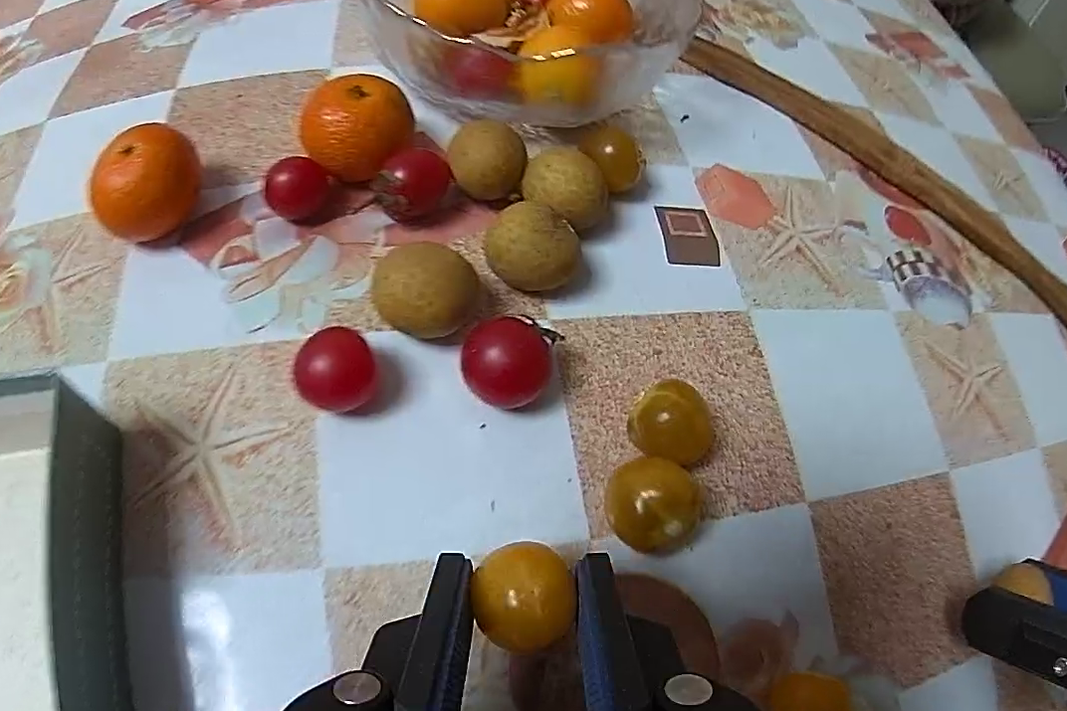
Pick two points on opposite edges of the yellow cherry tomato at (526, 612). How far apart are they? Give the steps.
Actual span ≈ 2.2 cm
Edge pixels: (515, 543), (533, 654)
Span in pixels = √((533 − 515)² + (654 − 543)²) = 112 px
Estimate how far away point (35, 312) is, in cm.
15.2
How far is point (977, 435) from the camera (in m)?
0.184
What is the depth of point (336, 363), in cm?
14.2
